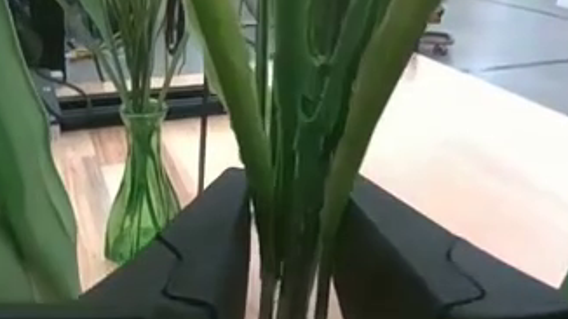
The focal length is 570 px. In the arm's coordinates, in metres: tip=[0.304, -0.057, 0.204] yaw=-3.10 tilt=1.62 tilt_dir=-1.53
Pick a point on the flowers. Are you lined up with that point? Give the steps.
Flowers: pixel (311, 35)
Spot straight below the gripper: below the image
Offset right in the image ≈ -0.002 m
Offset up in the image ≈ -0.017 m (measured in the arm's xy plane; from this camera angle, the point appears above the landing spot)
Image right, in the arm's axes = (cos(yaw), sin(yaw)) = (cos(-3.10), sin(-3.10)) = (-0.999, -0.042)
Image up, in the arm's axes = (-sin(yaw), cos(yaw)) = (0.042, -0.999)
Move = offset right × image right + offset up × image up = -0.002 × (-0.999, -0.042) + (-0.017) × (0.042, -0.999) = (0.001, 0.017) m
Goal = tip + move = (0.304, -0.057) + (0.001, 0.017) = (0.305, -0.040) m
Length of the move = √(0.001² + 0.017²) = 0.017 m
Lined up (within 0.02 m)? 0.017 < 0.02, so yes
